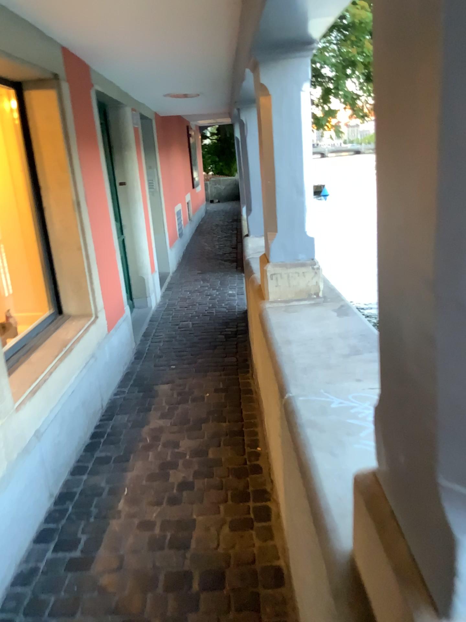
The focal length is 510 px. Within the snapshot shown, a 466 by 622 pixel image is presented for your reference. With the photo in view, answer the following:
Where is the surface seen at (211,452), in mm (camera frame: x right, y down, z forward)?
(-104, 738, 2570)

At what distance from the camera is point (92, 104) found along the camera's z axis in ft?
11.6

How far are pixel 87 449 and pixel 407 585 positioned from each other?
2.29 meters

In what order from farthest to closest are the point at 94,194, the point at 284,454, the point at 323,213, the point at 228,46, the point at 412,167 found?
1. the point at 94,194
2. the point at 228,46
3. the point at 323,213
4. the point at 284,454
5. the point at 412,167

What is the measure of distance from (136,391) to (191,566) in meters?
1.63

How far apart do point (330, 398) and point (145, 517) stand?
1.08 metres

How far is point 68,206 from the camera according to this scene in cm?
305

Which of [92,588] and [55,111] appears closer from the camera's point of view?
[92,588]

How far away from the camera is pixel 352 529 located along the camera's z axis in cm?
91

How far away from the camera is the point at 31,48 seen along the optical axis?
2.50 metres

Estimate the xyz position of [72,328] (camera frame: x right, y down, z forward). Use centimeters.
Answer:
(-91, 14, 295)

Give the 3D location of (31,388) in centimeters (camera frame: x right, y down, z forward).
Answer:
(-86, 36, 222)

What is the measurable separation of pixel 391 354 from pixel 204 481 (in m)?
1.85

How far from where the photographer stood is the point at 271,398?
1.90 m

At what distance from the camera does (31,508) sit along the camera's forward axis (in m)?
2.04

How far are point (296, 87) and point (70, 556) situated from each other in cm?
210

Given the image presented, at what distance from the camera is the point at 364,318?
6.96ft

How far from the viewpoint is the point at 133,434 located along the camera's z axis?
9.16 feet

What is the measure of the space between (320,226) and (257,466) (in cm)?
118

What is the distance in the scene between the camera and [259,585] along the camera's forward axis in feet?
5.67

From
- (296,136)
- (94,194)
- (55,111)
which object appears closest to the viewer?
(296,136)

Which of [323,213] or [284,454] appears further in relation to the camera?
[323,213]

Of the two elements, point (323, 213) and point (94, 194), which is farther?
point (94, 194)
